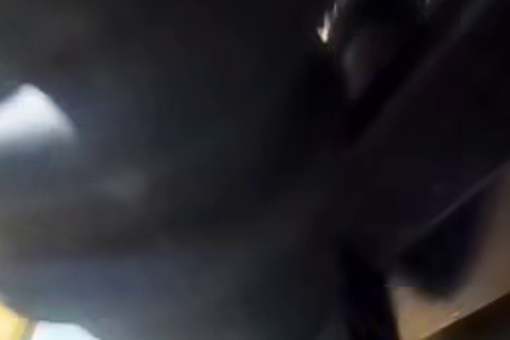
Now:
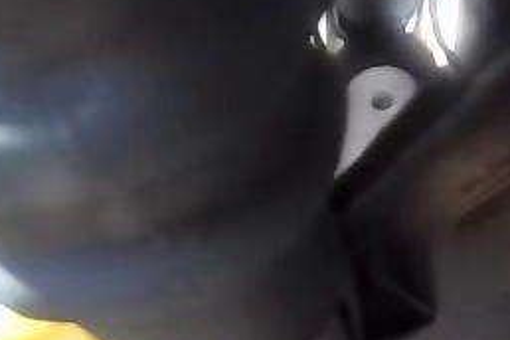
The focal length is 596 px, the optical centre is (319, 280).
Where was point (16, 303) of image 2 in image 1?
on the gripper
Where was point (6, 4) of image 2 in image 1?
on the gripper
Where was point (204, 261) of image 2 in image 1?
on the gripper
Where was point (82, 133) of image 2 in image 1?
on the gripper
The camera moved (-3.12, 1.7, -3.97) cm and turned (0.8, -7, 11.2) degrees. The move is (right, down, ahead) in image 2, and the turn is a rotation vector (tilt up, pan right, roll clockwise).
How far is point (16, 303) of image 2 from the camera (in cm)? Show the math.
Same point in image 1: it moves with the camera, so can't triangulate
Depth by eye ≈ 7.2 cm
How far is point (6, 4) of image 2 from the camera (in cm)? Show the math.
Same point in image 1: it moves with the camera, so can't triangulate
Depth by eye ≈ 4.6 cm
